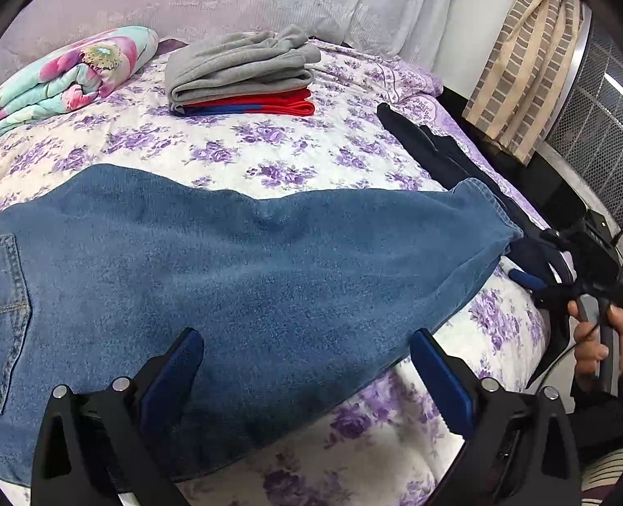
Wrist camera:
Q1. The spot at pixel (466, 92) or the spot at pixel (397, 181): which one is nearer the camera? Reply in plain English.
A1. The spot at pixel (397, 181) is closer to the camera.

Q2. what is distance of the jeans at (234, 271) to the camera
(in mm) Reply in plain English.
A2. I'd say 120 millimetres.

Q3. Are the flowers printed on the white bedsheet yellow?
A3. No, they're purple.

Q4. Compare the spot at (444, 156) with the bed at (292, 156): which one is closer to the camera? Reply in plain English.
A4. Pretty sure it's the bed.

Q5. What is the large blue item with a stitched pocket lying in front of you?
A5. A pair of jeans

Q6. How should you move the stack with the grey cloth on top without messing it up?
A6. Support it from underneath and keep it level so the folded layers don't slide apart.

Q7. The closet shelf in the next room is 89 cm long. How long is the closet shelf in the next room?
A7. The closet shelf in the next room is 89 cm long.

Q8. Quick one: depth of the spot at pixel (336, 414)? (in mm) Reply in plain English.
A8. Depth: 107 millimetres.

